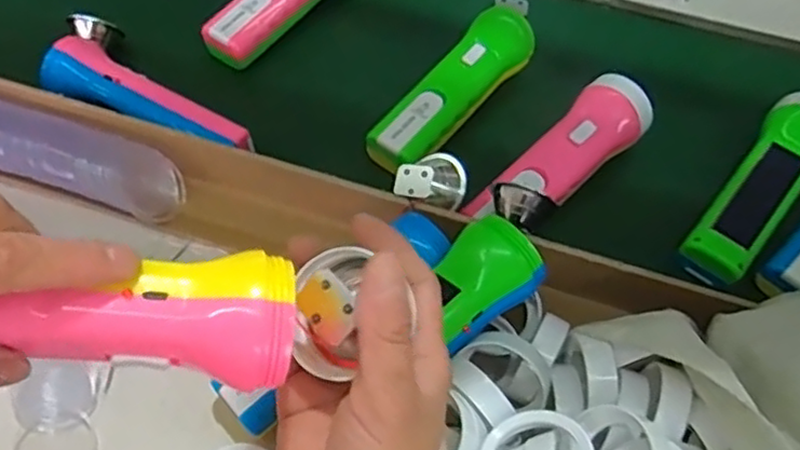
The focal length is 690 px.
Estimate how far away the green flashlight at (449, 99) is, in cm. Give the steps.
Edge pixels: (526, 9), (374, 162)
Actual size ≈ 16.4 cm
Size in the image = sqrt((526 - 374)^2 + (162 - 9)^2) = 216 px
Distance = focal length * actual size / size in the image = 690 * 16.4 / 216 = 52.4 cm
